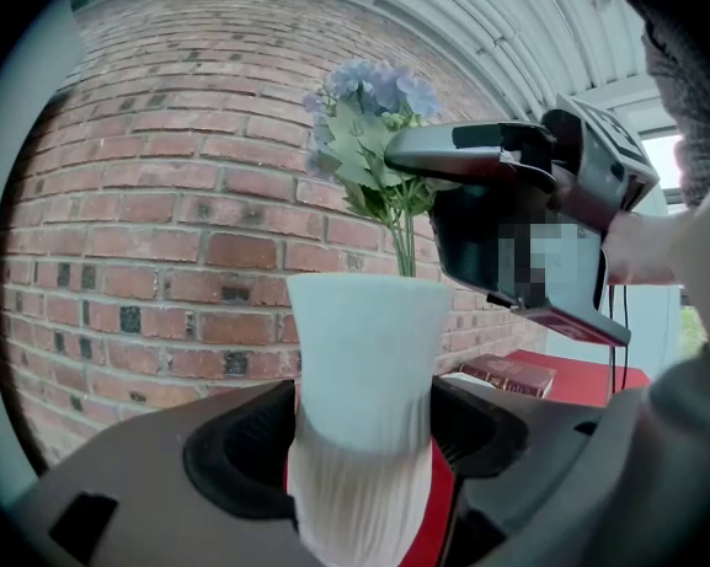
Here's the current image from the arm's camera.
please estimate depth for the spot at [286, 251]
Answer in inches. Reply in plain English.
From the look of it, the spot at [286, 251] is 11.3 inches from the camera.
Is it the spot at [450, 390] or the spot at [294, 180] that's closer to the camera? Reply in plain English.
Of the spot at [450, 390] and the spot at [294, 180], the shallower in depth is the spot at [450, 390].
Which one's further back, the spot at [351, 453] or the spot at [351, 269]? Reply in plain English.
Between the spot at [351, 453] and the spot at [351, 269], the greater distance from the camera belongs to the spot at [351, 269].
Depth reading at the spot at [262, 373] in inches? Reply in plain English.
The estimated depth of the spot at [262, 373] from the camera is 10.2 inches.
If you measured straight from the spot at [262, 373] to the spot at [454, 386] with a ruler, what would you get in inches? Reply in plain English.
The real-world distance between the spot at [262, 373] and the spot at [454, 386] is approximately 11.4 inches.
